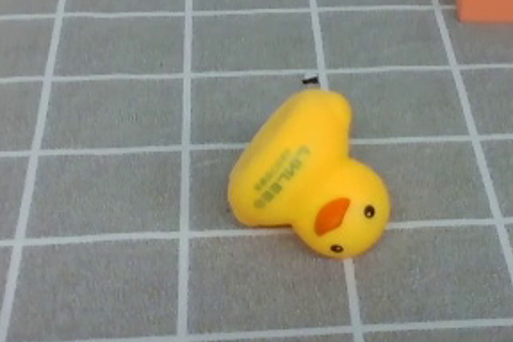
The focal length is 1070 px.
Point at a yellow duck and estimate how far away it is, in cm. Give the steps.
Location: (296, 177)
Edge pixels: (250, 143), (386, 195)
Span in the image = √((386 - 250)² + (195 - 143)²) = 146 px
Actual span ≈ 4.3 cm
Distance = focal length × actual span / span in the image = 1070 × 4.3 / 146 = 31.5 cm
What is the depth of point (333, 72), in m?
0.394
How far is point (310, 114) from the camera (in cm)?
31.3
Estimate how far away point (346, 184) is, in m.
0.308
